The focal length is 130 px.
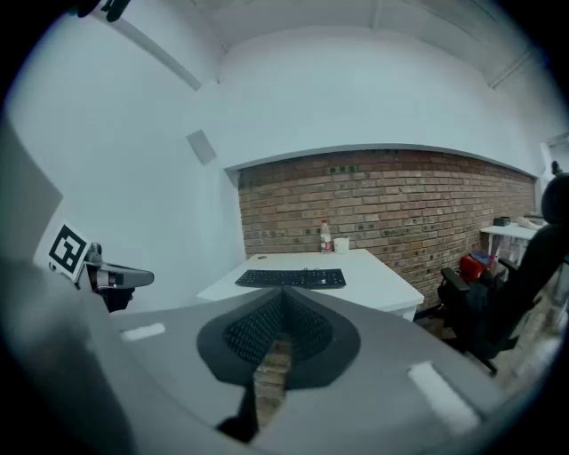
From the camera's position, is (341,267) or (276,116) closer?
(341,267)

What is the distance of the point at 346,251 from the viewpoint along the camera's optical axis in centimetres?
79.4

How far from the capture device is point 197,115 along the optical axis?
77.4 centimetres

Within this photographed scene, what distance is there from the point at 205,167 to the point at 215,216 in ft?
1.202

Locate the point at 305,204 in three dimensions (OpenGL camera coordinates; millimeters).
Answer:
(146, 140, -912)

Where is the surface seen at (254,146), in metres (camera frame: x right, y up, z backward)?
(-0.189, 0.510, -0.788)

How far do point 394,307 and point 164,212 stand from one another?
102.4cm

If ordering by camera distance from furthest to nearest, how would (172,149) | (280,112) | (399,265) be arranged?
(399,265), (280,112), (172,149)

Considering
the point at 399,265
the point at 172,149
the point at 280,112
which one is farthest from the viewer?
the point at 399,265

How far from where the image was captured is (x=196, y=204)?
768 mm

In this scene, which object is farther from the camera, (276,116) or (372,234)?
(372,234)

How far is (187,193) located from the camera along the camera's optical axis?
0.703 meters

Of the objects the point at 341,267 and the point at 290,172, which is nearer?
the point at 341,267

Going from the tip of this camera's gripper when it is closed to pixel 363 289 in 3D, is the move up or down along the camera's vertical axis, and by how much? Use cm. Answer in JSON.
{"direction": "down", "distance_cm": 16.9}

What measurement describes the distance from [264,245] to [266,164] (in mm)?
606

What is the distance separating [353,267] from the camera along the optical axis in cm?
59.3

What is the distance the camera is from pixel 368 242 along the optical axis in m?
0.833

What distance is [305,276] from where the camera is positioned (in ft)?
1.709

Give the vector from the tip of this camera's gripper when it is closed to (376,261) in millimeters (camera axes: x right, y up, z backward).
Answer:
(476, -132, -489)

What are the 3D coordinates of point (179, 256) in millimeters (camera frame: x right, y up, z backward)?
(-573, -170, -620)

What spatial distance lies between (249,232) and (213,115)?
95.6cm

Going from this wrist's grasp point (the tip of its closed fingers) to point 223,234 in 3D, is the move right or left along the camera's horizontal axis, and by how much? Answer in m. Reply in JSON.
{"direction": "left", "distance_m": 0.393}

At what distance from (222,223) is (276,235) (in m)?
0.379

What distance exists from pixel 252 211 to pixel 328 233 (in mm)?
574

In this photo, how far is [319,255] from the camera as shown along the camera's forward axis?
2.726ft

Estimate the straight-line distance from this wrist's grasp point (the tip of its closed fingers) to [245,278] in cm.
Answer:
51.2

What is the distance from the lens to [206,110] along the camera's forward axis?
2.546ft
